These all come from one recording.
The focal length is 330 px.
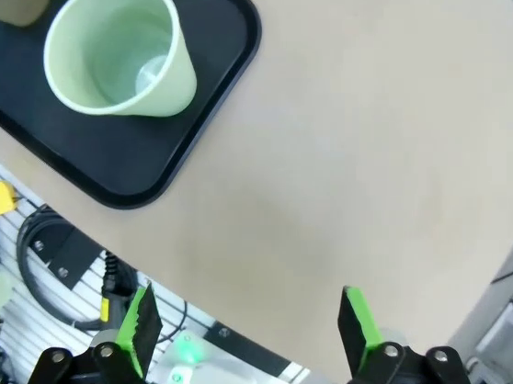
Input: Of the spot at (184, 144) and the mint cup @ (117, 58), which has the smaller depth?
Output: the mint cup @ (117, 58)
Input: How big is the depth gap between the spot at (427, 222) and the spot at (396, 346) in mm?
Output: ~257 mm
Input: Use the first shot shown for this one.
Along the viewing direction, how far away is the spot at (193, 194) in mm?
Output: ~339 mm
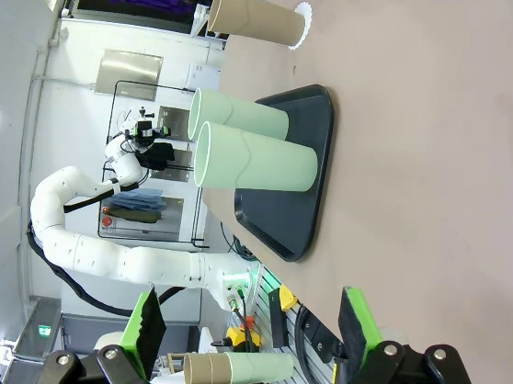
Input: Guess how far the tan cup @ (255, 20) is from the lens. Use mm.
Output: ~504 mm
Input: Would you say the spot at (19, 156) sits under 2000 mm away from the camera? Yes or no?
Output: no
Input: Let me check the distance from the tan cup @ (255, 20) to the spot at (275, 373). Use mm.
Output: ~727 mm
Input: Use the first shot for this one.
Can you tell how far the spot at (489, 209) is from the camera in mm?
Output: ~358 mm
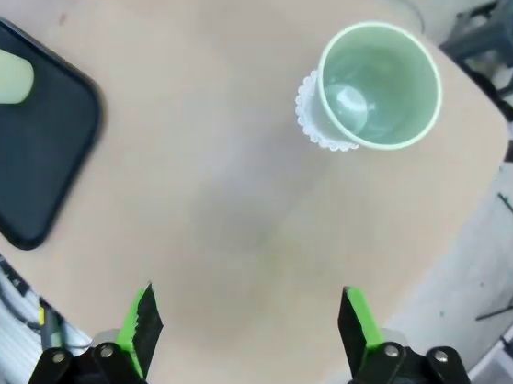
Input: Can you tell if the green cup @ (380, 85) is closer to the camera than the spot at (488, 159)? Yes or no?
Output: yes
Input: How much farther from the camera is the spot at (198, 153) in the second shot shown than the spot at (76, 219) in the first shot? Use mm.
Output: 131 mm
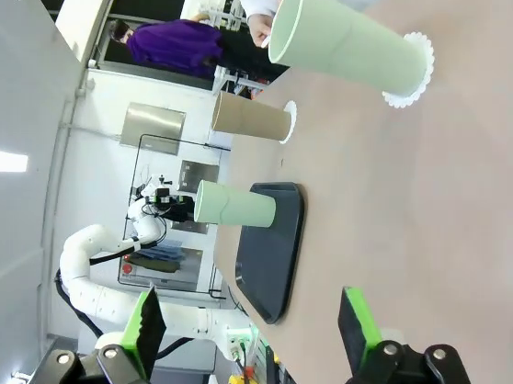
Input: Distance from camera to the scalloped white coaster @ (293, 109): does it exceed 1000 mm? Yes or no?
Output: no
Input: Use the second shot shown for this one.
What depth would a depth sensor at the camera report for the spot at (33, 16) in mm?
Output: ~2876 mm
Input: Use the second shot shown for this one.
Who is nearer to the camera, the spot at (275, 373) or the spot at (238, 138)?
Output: the spot at (238, 138)
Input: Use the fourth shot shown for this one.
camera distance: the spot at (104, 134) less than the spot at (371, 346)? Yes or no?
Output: no
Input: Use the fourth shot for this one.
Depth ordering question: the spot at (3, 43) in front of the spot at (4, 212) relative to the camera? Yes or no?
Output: yes
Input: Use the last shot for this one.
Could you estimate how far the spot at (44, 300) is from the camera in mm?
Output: ~3820 mm
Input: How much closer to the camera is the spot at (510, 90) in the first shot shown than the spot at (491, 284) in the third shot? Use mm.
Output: 909 mm
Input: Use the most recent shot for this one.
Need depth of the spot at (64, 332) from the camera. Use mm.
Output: ~3982 mm
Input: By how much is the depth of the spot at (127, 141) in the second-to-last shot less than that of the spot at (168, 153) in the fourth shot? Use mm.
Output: 3988 mm
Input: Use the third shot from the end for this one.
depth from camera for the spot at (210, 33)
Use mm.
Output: ~3409 mm
